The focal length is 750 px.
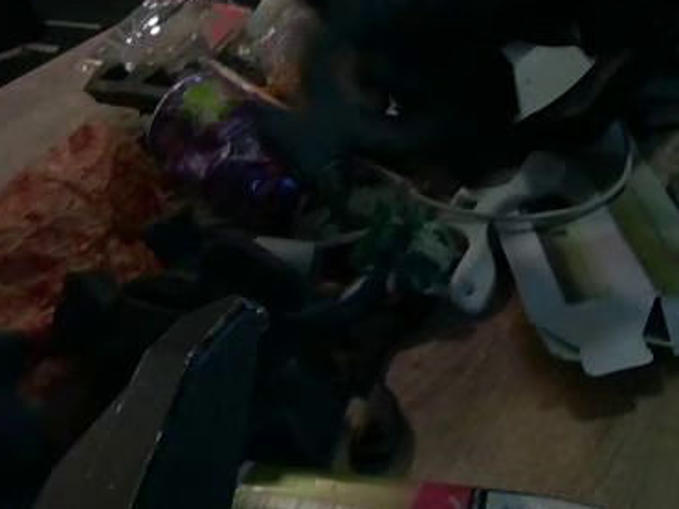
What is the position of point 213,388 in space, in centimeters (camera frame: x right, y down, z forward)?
(-1.4, 1.6, 9.0)

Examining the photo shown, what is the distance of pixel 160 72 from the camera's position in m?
0.556

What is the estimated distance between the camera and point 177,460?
7.9 cm

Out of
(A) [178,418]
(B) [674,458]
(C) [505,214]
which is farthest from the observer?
(C) [505,214]

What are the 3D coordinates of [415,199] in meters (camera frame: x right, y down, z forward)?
(0.038, -0.027, 0.368)

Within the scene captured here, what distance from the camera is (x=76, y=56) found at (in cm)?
73.4

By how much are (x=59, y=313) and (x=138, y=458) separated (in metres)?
0.250

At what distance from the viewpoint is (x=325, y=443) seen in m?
0.287

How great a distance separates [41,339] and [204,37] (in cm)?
40.2

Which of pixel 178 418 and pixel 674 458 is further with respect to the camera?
pixel 674 458

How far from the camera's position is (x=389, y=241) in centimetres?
34.8

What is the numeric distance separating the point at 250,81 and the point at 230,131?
6.8 centimetres

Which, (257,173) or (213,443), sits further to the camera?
(257,173)

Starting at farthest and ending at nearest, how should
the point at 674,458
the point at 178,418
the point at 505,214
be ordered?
the point at 505,214 → the point at 674,458 → the point at 178,418

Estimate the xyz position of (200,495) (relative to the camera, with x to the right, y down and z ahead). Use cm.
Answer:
(-1.5, 2.6, 8.4)

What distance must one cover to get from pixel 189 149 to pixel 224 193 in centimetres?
3.4

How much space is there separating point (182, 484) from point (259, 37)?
15.95 inches

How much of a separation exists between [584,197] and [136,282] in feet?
0.688

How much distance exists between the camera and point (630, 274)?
0.313 m

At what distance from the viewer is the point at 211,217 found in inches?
15.73

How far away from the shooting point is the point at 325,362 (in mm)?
294

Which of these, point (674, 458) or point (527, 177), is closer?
point (674, 458)

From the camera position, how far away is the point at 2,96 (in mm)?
696
